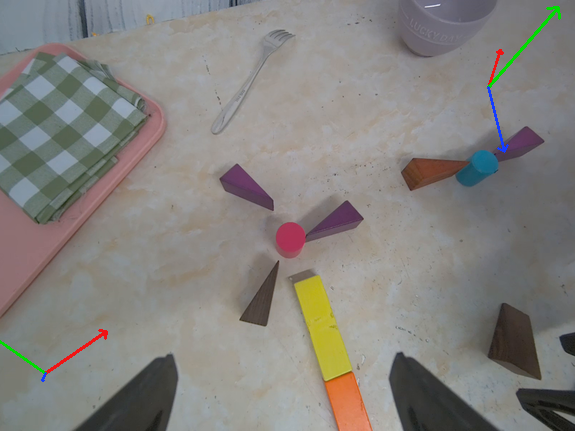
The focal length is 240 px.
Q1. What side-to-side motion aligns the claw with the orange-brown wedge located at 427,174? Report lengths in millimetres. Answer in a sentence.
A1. With respect to the gripper tips, the lateral displacement of the orange-brown wedge located at 427,174 is 168 mm to the right.

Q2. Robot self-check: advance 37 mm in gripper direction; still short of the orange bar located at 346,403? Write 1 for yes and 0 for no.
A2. 1

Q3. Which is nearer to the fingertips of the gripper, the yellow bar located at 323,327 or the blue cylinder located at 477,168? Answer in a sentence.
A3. From the fingertips, the nearer of the yellow bar located at 323,327 and the blue cylinder located at 477,168 is the yellow bar.

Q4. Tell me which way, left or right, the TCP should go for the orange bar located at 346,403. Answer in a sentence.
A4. To bring the tool in line with the orange bar located at 346,403, nudge it right.

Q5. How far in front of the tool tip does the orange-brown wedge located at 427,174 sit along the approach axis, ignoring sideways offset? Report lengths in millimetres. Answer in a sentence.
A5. Ignoring sideways offset, the orange-brown wedge located at 427,174 is ahead of the fingertips along the gripper's pointing direction by 203 mm.

